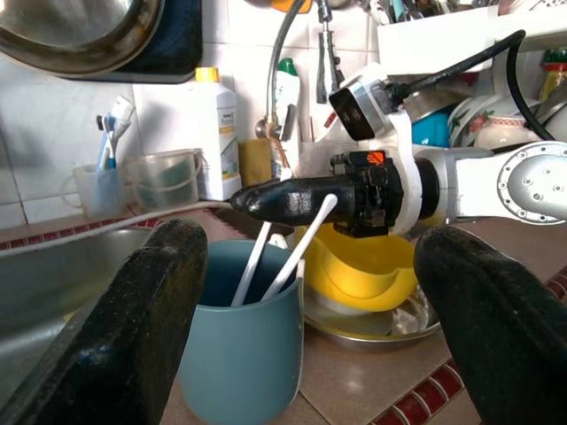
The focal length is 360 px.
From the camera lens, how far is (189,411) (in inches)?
9.01

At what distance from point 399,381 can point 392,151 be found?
6.42 inches

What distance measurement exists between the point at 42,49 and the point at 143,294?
1.837 ft

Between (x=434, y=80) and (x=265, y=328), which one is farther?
(x=434, y=80)

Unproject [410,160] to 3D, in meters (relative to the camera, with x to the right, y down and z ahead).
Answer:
(0.087, -0.036, 0.245)

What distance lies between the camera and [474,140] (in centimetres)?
70.5

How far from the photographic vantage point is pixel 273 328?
0.643ft

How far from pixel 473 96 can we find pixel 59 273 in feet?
2.82

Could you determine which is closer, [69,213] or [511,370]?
[511,370]

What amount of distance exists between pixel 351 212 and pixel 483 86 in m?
0.71

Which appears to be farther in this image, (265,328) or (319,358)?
(319,358)

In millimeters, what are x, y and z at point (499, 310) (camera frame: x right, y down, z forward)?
(41, 19, 67)

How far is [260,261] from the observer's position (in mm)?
246

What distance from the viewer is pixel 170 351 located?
0.07 m

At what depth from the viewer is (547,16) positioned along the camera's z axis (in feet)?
1.80

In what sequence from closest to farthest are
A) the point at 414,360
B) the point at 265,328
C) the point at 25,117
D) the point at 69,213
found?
the point at 265,328, the point at 414,360, the point at 25,117, the point at 69,213

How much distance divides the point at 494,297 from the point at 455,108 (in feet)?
2.74

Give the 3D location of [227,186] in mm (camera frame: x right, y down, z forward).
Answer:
(-105, -47, 649)

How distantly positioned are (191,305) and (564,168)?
259 millimetres

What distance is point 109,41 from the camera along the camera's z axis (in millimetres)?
503

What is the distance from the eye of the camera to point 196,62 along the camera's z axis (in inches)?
24.32

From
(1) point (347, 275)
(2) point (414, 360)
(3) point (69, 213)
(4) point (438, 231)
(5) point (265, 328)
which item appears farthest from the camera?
(3) point (69, 213)

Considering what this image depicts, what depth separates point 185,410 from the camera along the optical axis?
230mm
